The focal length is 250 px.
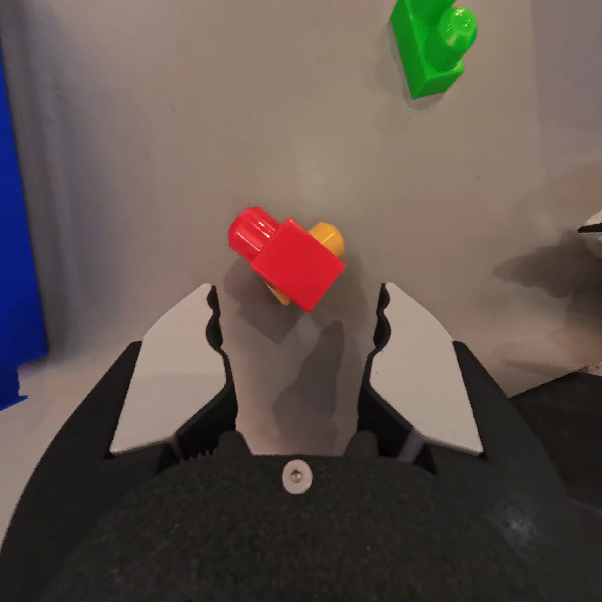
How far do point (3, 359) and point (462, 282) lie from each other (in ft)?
0.989

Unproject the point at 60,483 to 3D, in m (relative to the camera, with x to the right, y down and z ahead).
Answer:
(-0.049, 0.037, 0.051)

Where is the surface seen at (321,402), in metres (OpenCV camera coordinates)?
(0.016, 0.077, 0.193)

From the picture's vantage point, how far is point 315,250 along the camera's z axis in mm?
126

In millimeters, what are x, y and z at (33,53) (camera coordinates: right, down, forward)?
(-169, -156, 159)

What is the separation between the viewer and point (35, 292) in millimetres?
159

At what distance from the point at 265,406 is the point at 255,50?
0.256 m

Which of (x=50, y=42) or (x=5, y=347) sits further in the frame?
(x=50, y=42)

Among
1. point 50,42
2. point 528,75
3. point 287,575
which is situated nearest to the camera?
point 287,575

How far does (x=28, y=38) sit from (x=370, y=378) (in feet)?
0.922

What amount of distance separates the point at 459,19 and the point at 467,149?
80 mm

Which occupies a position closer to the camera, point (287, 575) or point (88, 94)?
point (287, 575)

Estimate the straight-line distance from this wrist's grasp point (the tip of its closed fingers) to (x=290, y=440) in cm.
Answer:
12.4

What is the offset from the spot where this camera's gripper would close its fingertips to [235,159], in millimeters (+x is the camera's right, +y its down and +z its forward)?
(-45, -91, 36)

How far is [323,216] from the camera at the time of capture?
190 mm

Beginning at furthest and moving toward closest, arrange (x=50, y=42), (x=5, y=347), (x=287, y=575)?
(x=50, y=42) → (x=5, y=347) → (x=287, y=575)

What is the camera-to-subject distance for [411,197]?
7.87 inches

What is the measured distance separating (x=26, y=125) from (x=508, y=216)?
0.354 m

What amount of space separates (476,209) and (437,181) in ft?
0.134

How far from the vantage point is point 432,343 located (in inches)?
3.37

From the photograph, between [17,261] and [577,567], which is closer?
[577,567]

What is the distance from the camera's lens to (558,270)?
22.1cm

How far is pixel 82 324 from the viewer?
16.7 cm

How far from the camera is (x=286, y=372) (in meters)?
0.189

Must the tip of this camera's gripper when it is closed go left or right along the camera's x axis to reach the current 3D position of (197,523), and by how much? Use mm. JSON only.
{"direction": "left", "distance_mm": 17}

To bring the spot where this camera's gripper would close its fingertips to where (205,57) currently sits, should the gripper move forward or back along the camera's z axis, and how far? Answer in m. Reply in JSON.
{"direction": "forward", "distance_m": 0.031}

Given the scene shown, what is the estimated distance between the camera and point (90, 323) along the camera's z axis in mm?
168
